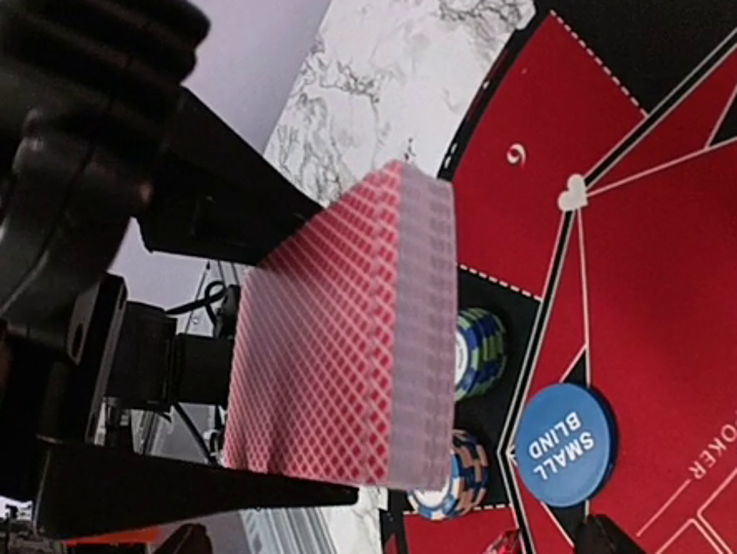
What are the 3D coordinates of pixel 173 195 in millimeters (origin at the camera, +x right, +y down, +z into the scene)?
(-52, -22, 148)

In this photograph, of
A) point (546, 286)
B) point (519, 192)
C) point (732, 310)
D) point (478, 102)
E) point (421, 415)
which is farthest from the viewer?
point (478, 102)

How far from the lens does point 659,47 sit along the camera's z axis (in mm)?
195

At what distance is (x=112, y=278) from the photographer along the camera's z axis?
0.158 metres

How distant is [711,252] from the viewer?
16.9cm

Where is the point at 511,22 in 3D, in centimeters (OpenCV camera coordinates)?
(7.6, -13.6, 28.0)

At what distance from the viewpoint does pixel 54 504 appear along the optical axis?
0.314 ft

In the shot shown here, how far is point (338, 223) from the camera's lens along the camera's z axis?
5.09 inches

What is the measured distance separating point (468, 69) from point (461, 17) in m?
0.042

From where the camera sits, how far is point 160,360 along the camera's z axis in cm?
43.9

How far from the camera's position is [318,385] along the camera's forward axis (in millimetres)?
121

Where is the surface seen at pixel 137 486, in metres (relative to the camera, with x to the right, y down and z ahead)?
(-0.048, 0.043, 0.107)

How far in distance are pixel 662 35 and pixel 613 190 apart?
0.223ft

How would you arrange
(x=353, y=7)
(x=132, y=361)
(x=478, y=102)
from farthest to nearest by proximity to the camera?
(x=353, y=7), (x=132, y=361), (x=478, y=102)

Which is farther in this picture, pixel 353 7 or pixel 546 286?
pixel 353 7

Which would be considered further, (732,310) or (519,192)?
(519,192)

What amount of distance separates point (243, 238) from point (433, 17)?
25.5 cm

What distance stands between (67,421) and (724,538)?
0.627 feet

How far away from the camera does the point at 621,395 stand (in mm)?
191

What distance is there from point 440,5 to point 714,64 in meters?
0.213

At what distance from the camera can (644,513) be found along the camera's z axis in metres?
0.171

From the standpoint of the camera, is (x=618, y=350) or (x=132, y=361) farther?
(x=132, y=361)

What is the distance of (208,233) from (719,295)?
163 millimetres
